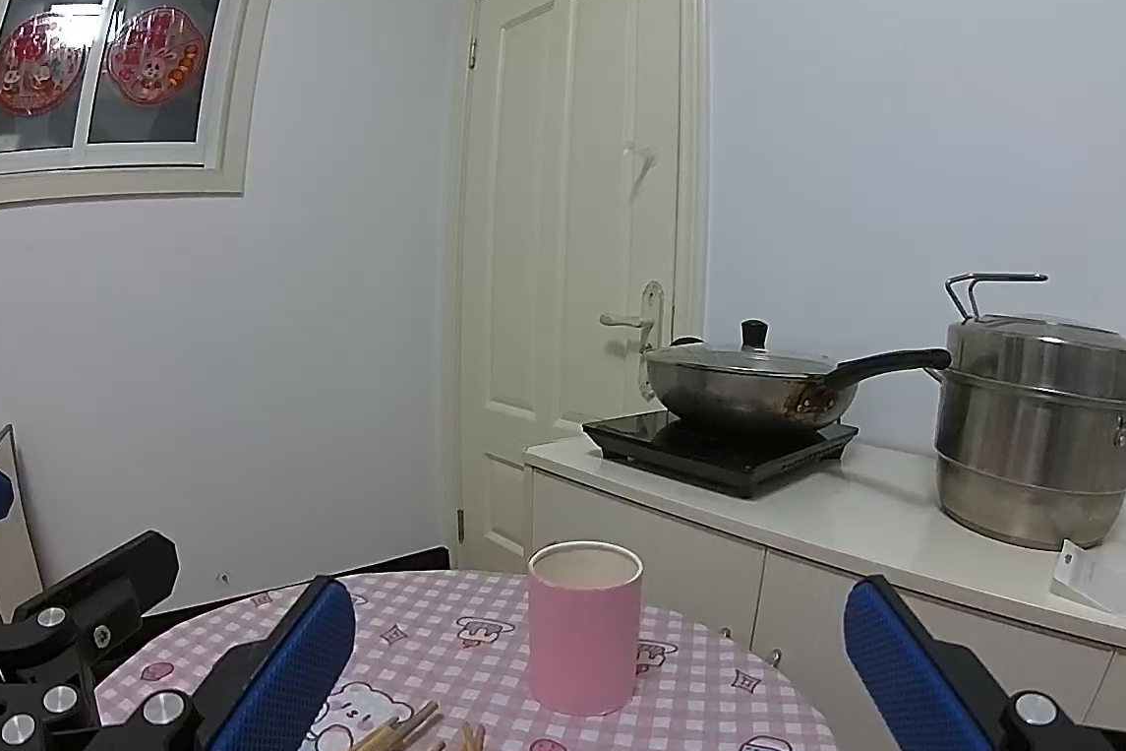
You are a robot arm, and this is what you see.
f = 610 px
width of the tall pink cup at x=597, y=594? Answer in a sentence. The physical width of the tall pink cup at x=597, y=594 comes out to 7.8 cm.
